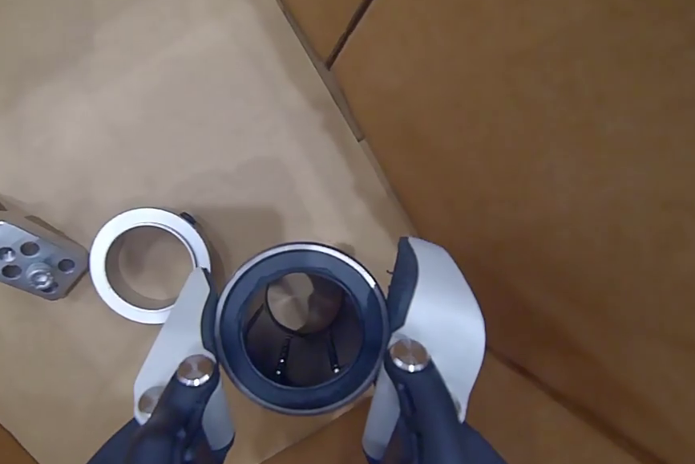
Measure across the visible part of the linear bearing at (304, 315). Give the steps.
Actual size ≈ 4.9 cm
Edges: (275, 410), (326, 245)
Apparent size = √((326 - 275)² + (410 - 245)²) = 173 px
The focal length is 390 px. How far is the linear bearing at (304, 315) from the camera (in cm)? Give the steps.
Distance from the camera = focal length · actual size / apparent size = 390 · 4.9 / 173 = 11.0 cm
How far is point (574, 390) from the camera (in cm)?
13.0
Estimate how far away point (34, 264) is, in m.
0.149
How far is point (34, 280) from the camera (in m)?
0.150
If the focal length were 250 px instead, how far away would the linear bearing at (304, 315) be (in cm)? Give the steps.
Distance from the camera = focal length · actual size / apparent size = 250 · 4.9 / 173 = 7.1 cm
